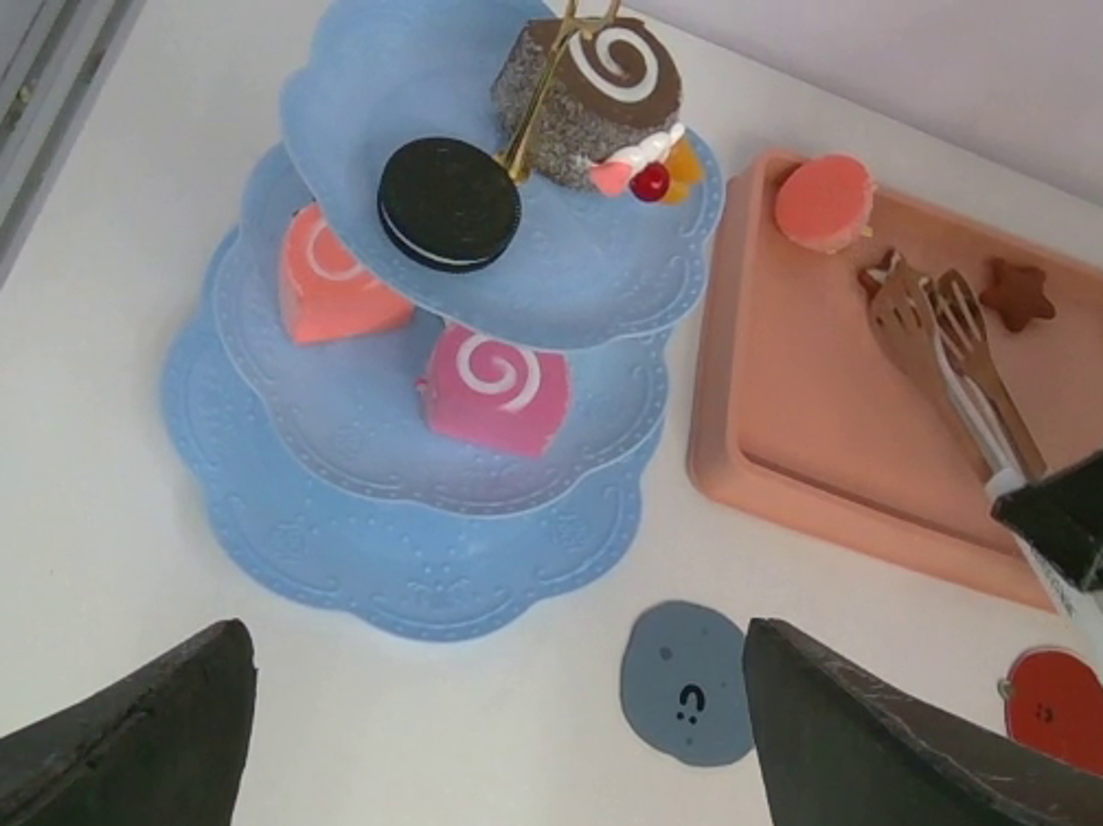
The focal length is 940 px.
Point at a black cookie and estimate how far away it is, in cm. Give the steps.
Location: (448, 207)
Opposite edges: (384, 173), (511, 237)
Size in the image = √((511 − 384)² + (237 − 173)²) = 142 px
Actual size ≈ 4.5 cm
Distance = focal length × actual size ÷ size in the image = 940 × 4.5 ÷ 142 = 29.8 cm
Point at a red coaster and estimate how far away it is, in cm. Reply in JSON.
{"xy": [1062, 721], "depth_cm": 55.7}
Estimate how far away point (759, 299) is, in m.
0.570
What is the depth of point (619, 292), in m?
0.318
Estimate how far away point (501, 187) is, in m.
0.306
